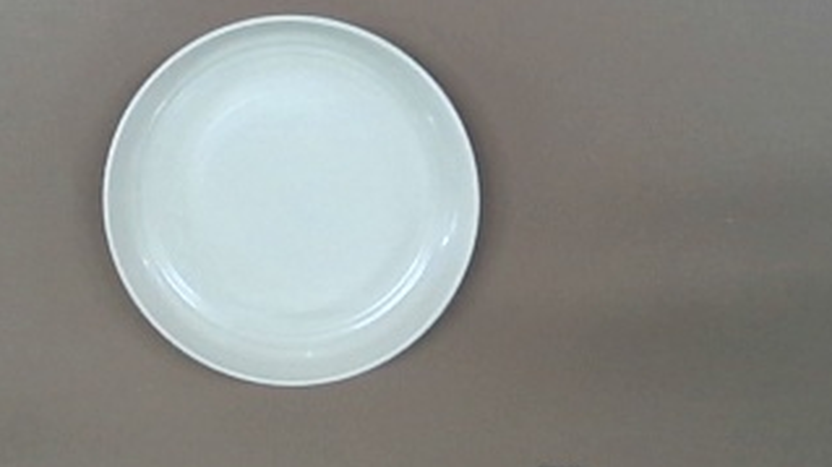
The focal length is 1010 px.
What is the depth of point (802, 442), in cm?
55.9
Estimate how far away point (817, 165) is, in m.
0.541
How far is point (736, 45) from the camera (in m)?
0.536
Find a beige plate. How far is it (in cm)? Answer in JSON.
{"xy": [288, 202], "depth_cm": 55.2}
